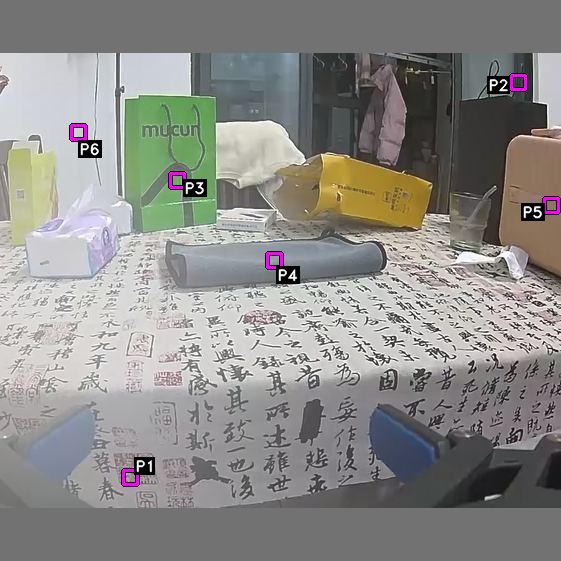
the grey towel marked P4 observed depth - 56.1 centimetres
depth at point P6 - 186.3 centimetres
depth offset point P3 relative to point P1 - 50.7 centimetres
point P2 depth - 254.1 centimetres
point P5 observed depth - 63.7 centimetres
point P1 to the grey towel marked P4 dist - 32.7 centimetres
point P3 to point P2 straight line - 286.2 centimetres
